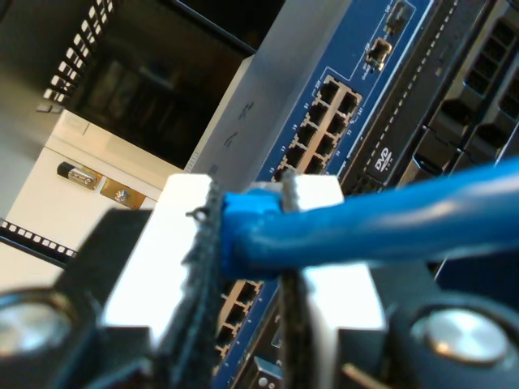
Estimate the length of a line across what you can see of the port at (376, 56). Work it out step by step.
Actual size ≈ 1.6 cm
Endpoints: (372, 65), (385, 41)
Size in pixels = √((385 − 372)² + (65 − 41)²) = 27 px
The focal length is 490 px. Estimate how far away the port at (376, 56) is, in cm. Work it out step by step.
Distance from the camera = focal length × actual size / size in pixels = 490 × 1.6 / 27 = 29.0 cm
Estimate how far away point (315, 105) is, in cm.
28.7
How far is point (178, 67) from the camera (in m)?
2.615
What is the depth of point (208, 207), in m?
0.093
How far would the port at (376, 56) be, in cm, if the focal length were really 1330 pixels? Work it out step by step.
Distance from the camera = focal length × actual size / size in pixels = 1330 × 1.6 / 27 = 78.8 cm
